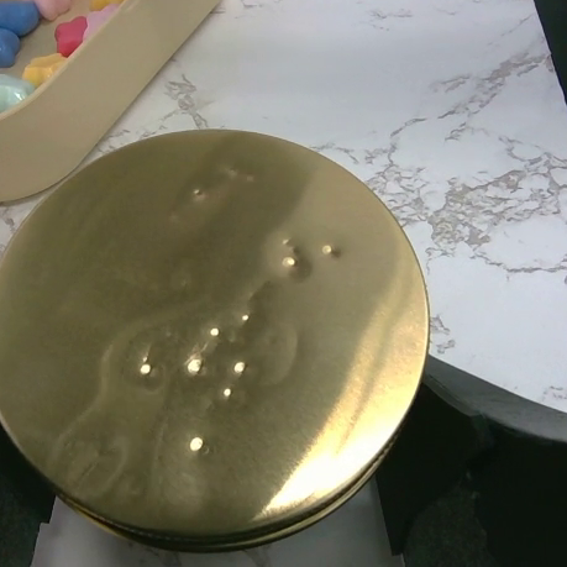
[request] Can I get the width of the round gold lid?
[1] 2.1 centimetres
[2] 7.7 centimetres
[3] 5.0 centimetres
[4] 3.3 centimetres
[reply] [2]
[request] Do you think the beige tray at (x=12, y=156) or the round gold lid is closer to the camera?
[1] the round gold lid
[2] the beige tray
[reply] [1]
